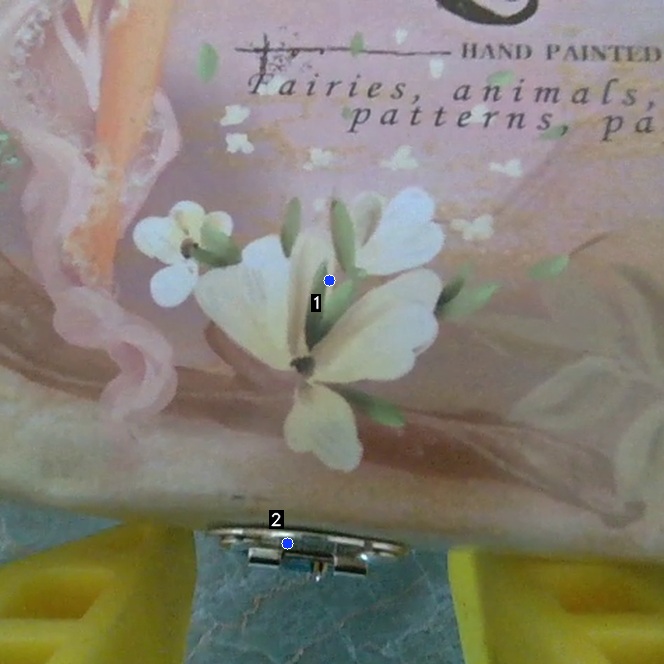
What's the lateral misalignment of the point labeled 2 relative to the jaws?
Left: 0.4 cm

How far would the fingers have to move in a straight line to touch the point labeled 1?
5.2 cm

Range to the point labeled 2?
6.8 cm

